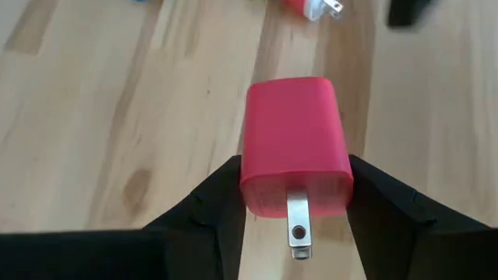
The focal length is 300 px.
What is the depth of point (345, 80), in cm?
21.8
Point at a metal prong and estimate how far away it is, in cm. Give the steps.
Location: (298, 211)
Endpoints: (297, 191), (301, 259)
Size in the image = √((301 − 297)² + (259 − 191)²) = 68 px
Actual size ≈ 1.9 cm
Depth = focal length × actual size ÷ size in the image = 300 × 1.9 ÷ 68 = 8.4 cm
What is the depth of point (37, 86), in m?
0.23
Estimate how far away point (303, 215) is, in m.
0.08
